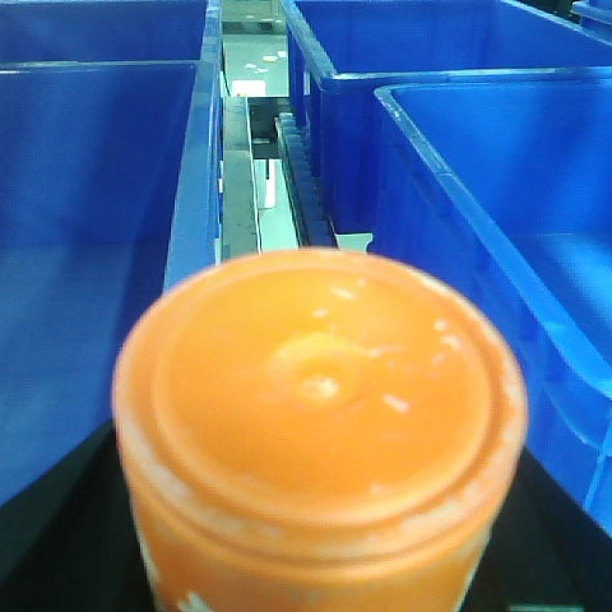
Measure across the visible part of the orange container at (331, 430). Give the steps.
Actual size ~ 5.1 cm
Edges: (117, 430), (524, 430)
Apparent size = 524 - 117 = 407 px
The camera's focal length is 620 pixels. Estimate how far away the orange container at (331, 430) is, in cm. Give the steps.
Distance from the camera = focal length * actual size / apparent size = 620 * 5.1 / 407 = 7.8 cm
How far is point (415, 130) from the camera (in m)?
0.45
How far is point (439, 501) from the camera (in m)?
0.07
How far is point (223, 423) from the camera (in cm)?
7.5
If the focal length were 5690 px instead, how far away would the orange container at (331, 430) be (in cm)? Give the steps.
Distance from the camera = focal length * actual size / apparent size = 5690 * 5.1 / 407 = 71.3 cm
